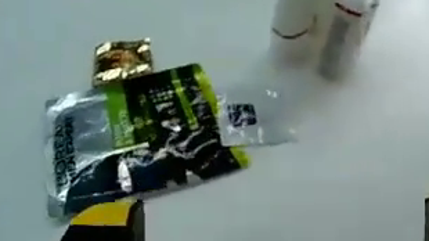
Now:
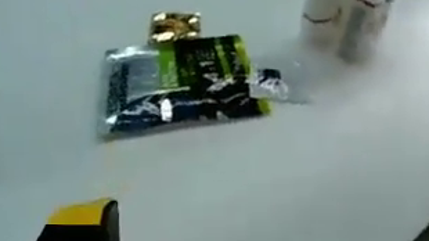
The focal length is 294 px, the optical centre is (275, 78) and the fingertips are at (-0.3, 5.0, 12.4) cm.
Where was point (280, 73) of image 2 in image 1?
[254, 108]
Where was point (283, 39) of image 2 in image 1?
[251, 61]
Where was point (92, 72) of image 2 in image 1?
[35, 132]
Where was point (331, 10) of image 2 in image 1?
[306, 21]
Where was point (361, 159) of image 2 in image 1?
[361, 204]
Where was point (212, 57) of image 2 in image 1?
[170, 96]
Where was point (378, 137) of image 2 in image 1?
[375, 172]
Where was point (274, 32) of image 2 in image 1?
[241, 54]
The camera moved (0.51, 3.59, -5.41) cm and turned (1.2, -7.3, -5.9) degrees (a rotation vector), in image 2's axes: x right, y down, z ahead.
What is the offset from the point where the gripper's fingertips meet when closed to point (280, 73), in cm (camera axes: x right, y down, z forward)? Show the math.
Same point in image 1: (254, 108)
Lens distortion: small
With the camera's turn undone = (254, 108) rotated by (-1.2, 7.3, 5.9) degrees = (288, 114)
Disparity in y = 114 − 73 = 41 px
Pixels from centre = 114 − 78 = 36 px
Depth = (focal length × move down − pixels from centre × move ahead) / disparity = (294 × 3.59 − 36 × (-5.41)) / 41 = (1055.46 − (-194.76)) / 41 = 1250.22 / 41 = 30.5 cm
Right of the camera = (x − centre x) × depth / focal length = (280 − 275) × 30.5 / 294 = 0.5 cm
Down from the camera = (y − centre y) × depth / focal length = (73 − 78) × 30.5 / 294 = -0.5 cm
Offset = (right, down, depth) − fingertips = (0.5, -0.5, 30.5) − (-0.3, 5.0, 12.4) = (0.8, -5.5, 18.1) cm
Would closing now pinch that exact spot? no
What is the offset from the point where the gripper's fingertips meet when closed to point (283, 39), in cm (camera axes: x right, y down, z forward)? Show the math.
Same point in image 1: (251, 61)
Lens distortion: small
With the camera's turn undone = (251, 61) rotated by (-1.2, 7.3, 5.9) degrees = (290, 67)
Disparity in y = 67 − 39 = 28 px
Pixels from centre = 67 − 78 = -11 px
Depth = (focal length × move down − pixels from centre × move ahead) / disparity = (294 × 3.59 − (-11) × (-5.41)) / 28 = (1055.46 − 59.51) / 28 = 995.95 / 28 = 35.6 cm
Right of the camera = (x − centre x) × depth / focal length = (283 − 275) × 35.6 / 294 = 1.0 cm
Down from the camera = (y − centre y) × depth / focal length = (39 − 78) × 35.6 / 294 = -4.7 cm
Offset = (right, down, depth) − fingertips = (1.0, -4.7, 35.6) − (-0.3, 5.0, 12.4) = (1.3, -9.7, 23.2) cm
Would closing now pinch that exact spot? no
